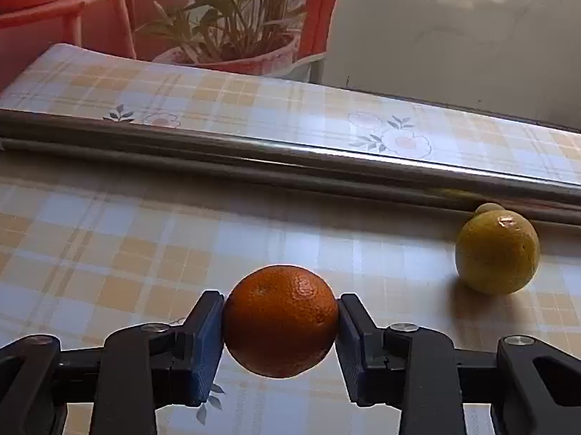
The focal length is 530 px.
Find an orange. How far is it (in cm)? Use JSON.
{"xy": [280, 315], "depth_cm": 13.4}
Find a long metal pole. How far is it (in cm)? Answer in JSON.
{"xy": [335, 171], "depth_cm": 31.4}
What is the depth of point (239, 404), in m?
0.209
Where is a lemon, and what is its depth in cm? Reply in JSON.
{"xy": [497, 245], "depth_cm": 24.9}
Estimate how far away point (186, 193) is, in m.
0.313
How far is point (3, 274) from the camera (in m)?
0.245
